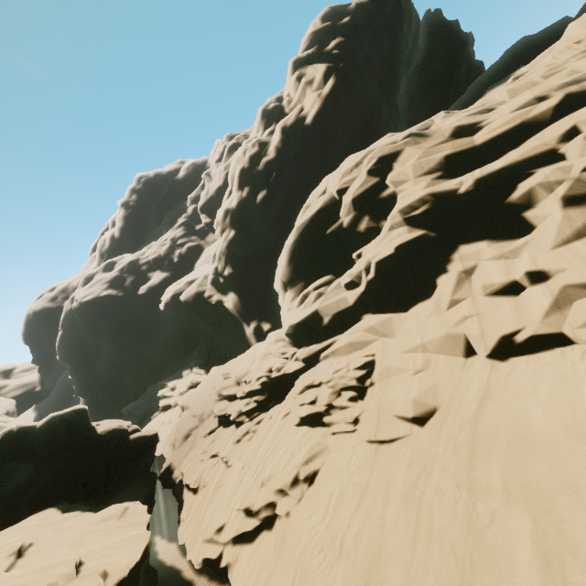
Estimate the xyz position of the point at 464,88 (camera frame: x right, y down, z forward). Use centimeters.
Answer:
(2368, -2822, 4041)

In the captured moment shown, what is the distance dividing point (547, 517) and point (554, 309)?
600 centimetres

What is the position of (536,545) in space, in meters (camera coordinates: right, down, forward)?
(4.12, 4.28, 4.97)

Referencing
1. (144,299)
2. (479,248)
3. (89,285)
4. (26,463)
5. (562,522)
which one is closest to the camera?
(562,522)

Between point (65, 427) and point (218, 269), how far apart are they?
90.1 ft

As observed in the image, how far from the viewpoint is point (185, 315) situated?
44156 mm

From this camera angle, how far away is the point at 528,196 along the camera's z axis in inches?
406

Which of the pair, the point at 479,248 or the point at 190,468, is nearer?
the point at 479,248

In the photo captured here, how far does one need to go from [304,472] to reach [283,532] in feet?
6.48

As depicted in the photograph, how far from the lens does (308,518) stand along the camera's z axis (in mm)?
9586

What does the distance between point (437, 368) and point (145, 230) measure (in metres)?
84.1

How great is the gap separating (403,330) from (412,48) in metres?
49.0

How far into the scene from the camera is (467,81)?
4084cm

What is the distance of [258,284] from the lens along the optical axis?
131 ft

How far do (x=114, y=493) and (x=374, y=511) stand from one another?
16.5 metres

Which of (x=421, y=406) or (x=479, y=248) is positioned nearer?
(x=421, y=406)

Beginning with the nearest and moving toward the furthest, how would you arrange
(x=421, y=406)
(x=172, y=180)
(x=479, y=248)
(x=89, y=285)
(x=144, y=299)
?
(x=421, y=406), (x=479, y=248), (x=144, y=299), (x=89, y=285), (x=172, y=180)

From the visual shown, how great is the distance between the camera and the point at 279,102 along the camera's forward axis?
40219 millimetres

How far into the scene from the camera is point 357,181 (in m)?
17.1

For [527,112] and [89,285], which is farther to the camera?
[89,285]

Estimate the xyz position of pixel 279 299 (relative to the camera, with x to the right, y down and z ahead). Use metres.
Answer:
(-1.14, 0.59, 25.25)

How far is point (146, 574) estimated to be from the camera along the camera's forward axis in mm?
13781

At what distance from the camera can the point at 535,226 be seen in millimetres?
10297
